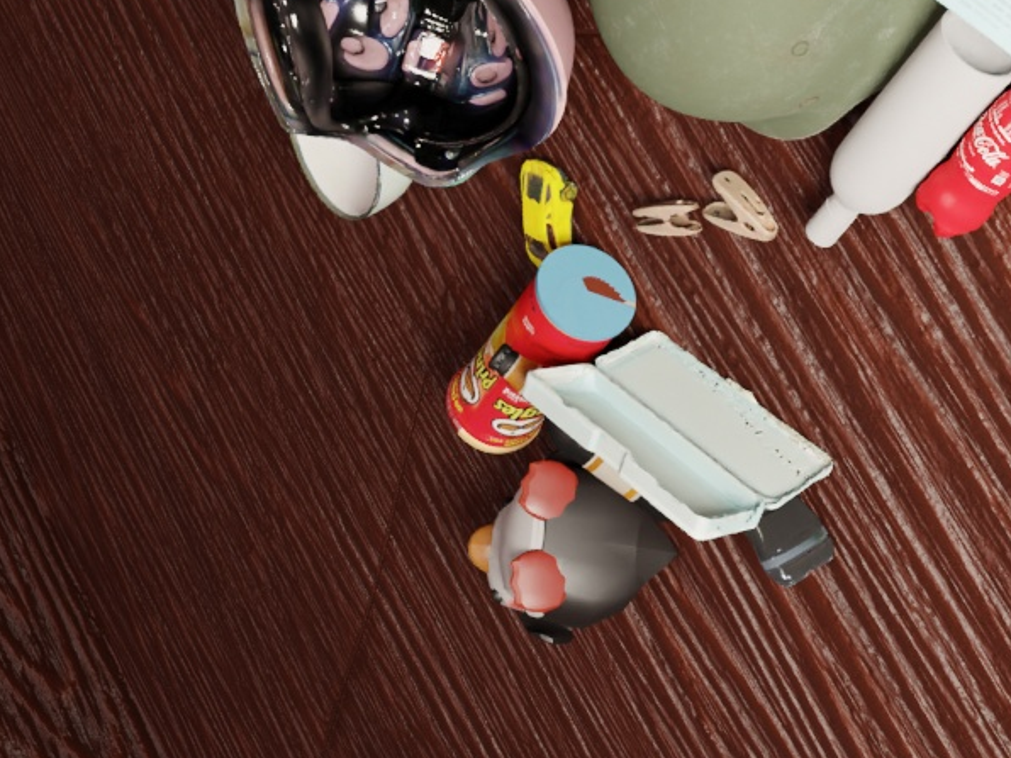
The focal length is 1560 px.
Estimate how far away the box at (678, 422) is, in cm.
110.5
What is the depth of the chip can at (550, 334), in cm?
126.1
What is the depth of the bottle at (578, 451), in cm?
118.5
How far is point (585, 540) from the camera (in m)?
1.245
